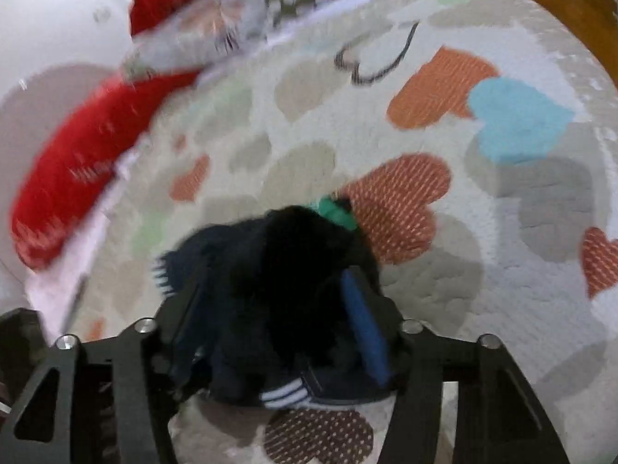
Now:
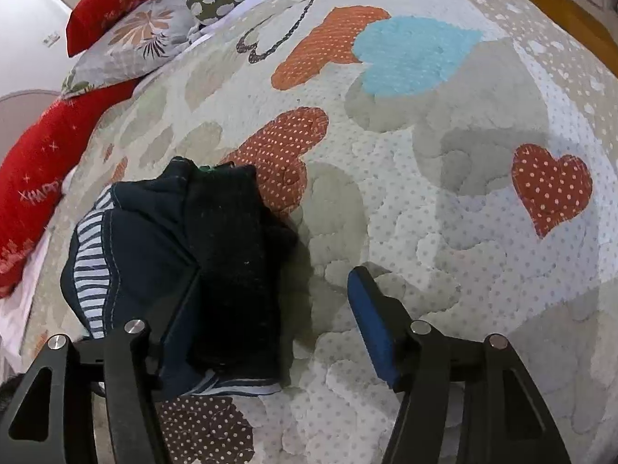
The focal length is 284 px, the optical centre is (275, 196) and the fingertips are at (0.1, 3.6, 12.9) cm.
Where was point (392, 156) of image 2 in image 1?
[504, 221]
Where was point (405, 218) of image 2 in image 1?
[509, 273]
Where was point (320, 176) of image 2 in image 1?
[446, 227]
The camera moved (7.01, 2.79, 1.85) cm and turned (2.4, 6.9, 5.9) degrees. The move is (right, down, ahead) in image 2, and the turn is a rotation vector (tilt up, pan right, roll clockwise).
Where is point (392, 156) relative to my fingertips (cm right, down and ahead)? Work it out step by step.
In image 1: (504, 221)
Lens distortion: too large to triangulate
Depth by eye ≈ 13.5 cm
Right of the camera ≈ 6.0 cm
Down from the camera ≈ -2.0 cm
From the fingertips = (right, down, depth) − fingertips = (6.0, -2.0, 13.5) − (0.1, 3.6, 12.9) = (5.9, -5.6, 0.6) cm
If I closed now, would that point be between the fingertips? no
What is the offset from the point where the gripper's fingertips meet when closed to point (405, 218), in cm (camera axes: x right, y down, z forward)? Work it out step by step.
In image 1: (509, 273)
Lens distortion: too large to triangulate
Depth by eye ≈ 11.7 cm
Right of the camera ≈ 5.8 cm
Down from the camera ≈ 1.0 cm
From the fingertips = (right, down, depth) − fingertips = (5.8, 1.0, 11.7) − (0.1, 3.6, 12.9) = (5.7, -2.6, -1.2) cm
If I closed now, would that point be between the fingertips? no
